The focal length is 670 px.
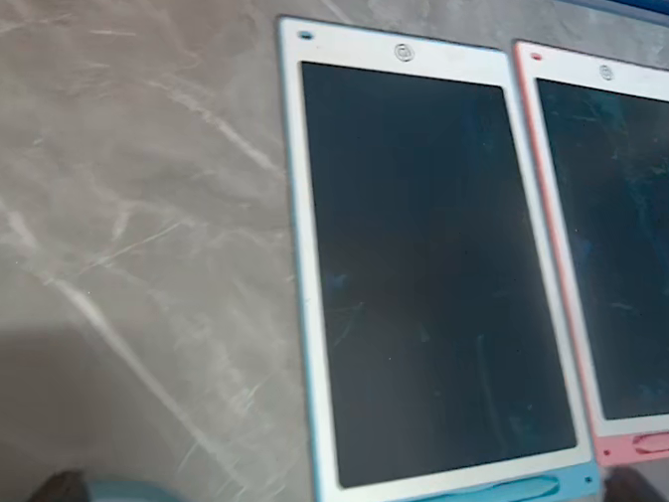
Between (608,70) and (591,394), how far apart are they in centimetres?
25.3

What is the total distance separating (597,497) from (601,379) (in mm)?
67

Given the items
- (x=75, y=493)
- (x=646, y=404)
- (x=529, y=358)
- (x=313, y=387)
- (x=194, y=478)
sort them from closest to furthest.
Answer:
1. (x=75, y=493)
2. (x=194, y=478)
3. (x=313, y=387)
4. (x=529, y=358)
5. (x=646, y=404)

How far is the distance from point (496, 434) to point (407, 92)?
0.208 metres

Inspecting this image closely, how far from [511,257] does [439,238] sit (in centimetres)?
5.6

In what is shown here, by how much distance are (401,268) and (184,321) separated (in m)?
0.134

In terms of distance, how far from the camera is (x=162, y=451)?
0.335 meters

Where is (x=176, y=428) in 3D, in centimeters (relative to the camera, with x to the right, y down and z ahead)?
(-7.5, 7.6, 34.0)

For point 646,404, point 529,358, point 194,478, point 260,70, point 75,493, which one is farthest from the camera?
point 646,404

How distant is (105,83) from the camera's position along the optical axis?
0.360 metres

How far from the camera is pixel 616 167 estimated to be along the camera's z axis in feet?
1.698

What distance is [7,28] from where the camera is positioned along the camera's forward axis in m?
0.343

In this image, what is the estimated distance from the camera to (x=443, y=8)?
0.485 metres

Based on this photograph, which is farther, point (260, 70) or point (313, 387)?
point (260, 70)

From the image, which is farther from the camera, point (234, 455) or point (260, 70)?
point (260, 70)

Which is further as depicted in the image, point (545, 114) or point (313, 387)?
point (545, 114)

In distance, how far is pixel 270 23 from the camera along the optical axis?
41.5 cm

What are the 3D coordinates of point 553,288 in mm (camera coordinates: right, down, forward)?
(149, 21, 462)

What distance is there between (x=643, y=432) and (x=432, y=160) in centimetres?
21.9

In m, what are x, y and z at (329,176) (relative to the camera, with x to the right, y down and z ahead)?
(-0.003, -0.045, 0.405)

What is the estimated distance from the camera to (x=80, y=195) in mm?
342

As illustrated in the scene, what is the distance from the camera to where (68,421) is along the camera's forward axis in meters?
0.319

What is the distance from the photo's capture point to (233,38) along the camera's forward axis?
40.0 cm
